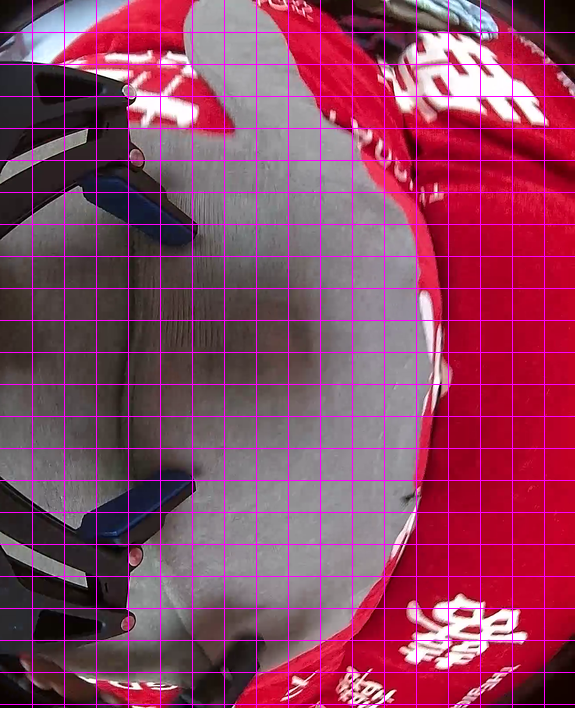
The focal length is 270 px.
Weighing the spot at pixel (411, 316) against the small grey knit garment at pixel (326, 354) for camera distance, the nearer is the small grey knit garment at pixel (326, 354).
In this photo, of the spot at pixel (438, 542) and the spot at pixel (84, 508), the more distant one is the spot at pixel (438, 542).
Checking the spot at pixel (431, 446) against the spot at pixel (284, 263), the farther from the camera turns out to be the spot at pixel (431, 446).
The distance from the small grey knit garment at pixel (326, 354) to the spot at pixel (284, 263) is 5.8 centimetres.
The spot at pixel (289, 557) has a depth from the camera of 14.9 centimetres.
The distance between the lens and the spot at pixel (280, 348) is 14.2 centimetres.
